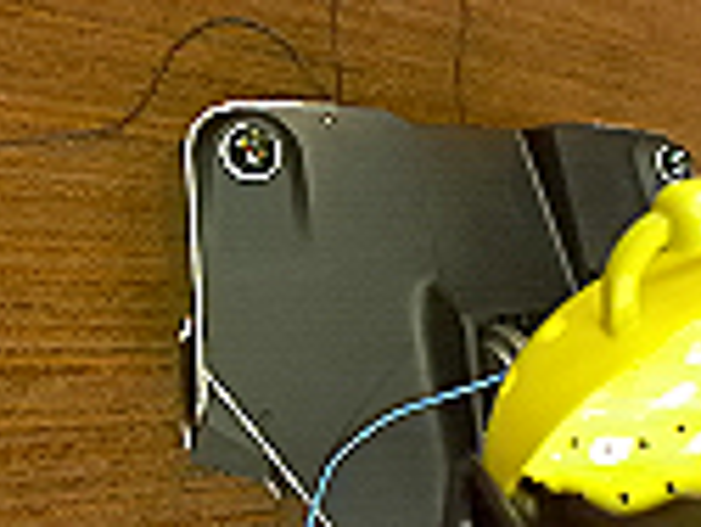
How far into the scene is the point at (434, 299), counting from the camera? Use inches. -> 18.9 in
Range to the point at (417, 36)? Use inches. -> 29.3 in
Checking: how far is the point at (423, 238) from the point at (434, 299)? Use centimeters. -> 6.7 cm
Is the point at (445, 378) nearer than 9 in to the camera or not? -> No
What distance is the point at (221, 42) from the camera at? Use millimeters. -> 645 mm
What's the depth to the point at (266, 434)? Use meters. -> 0.423 m
